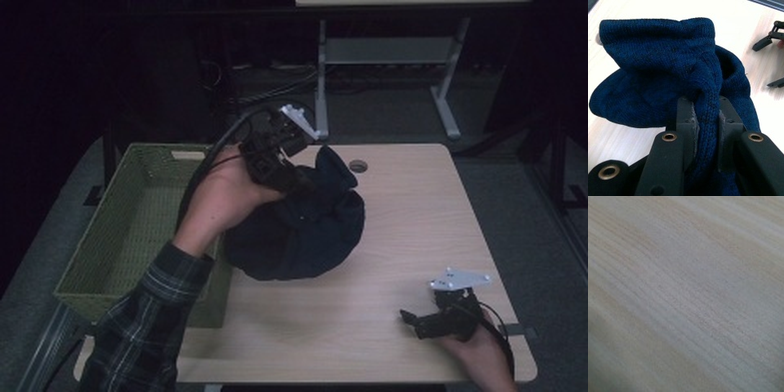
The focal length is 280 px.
which of the surface at column 612, row 379 and the table at column 678, row 223 does the camera see from farther away
Answer: the table at column 678, row 223
Depth comparison between the surface at column 608, row 379 and the surface at column 746, row 242: which is farther?
Answer: the surface at column 746, row 242
I want to know how far the surface at column 608, row 379 is from the table at column 678, row 223. [centimetres]
Answer: 7.2 cm
In this picture, how far from the camera is the surface at column 774, row 344? [centimetres]
Answer: 10.5 cm
Would the surface at column 643, row 247 be more than 5.4 cm from the camera in this shot?
Answer: yes
Quick one: depth of the surface at column 756, row 344? [centimetres]
Answer: 10.4 cm
